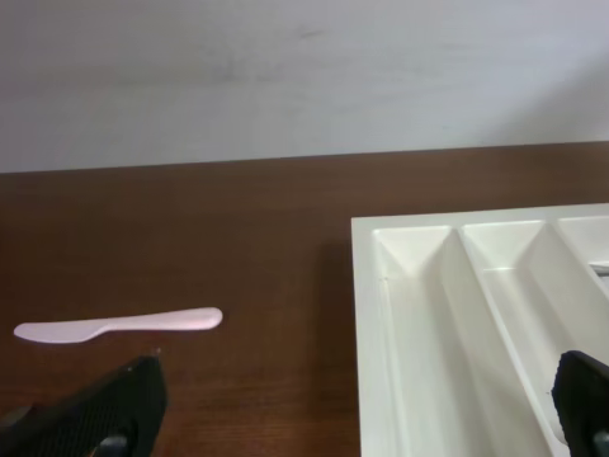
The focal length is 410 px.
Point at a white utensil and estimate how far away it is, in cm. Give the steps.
Pixel: (202, 317)
Edge pixels: (17, 335), (220, 318)
Size in pixels = √((220 - 17)² + (335 - 318)²) = 204 px
True size ≈ 17.0 cm
Distance from the camera = focal length · true size / size in pixels = 410 · 17.0 / 204 = 34.2 cm
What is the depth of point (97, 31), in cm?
52.1
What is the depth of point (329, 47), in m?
0.543
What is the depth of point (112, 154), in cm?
60.1
